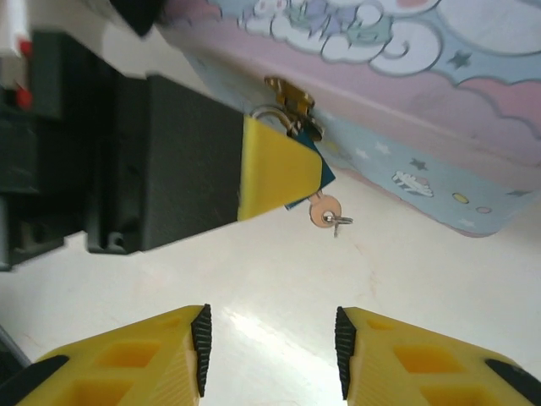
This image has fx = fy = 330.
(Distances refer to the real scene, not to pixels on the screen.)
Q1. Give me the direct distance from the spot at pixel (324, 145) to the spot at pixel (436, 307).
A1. 4.4 inches

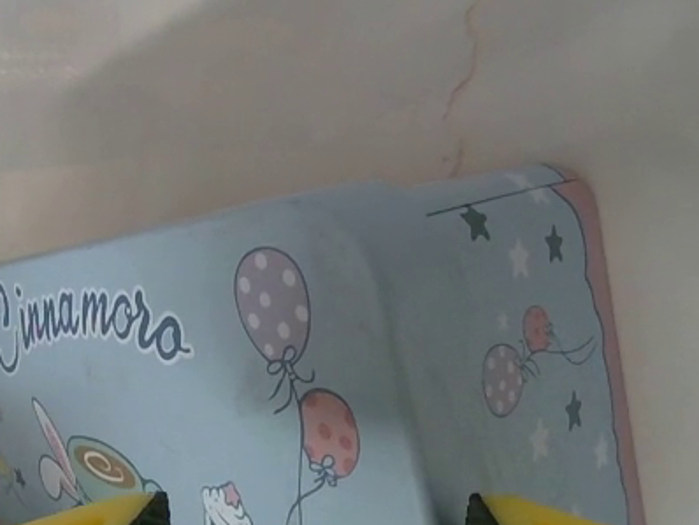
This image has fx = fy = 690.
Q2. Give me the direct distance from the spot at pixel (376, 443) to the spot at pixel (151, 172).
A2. 6.8 inches

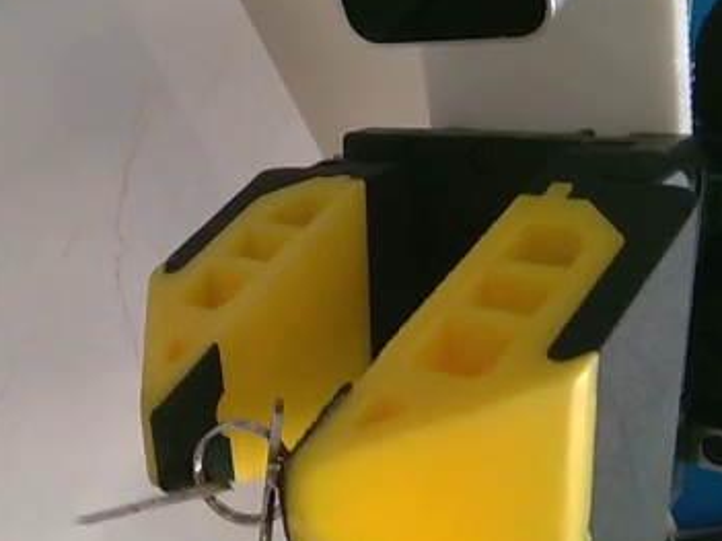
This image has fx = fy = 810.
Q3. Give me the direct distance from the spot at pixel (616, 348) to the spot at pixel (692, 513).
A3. 29.0 inches

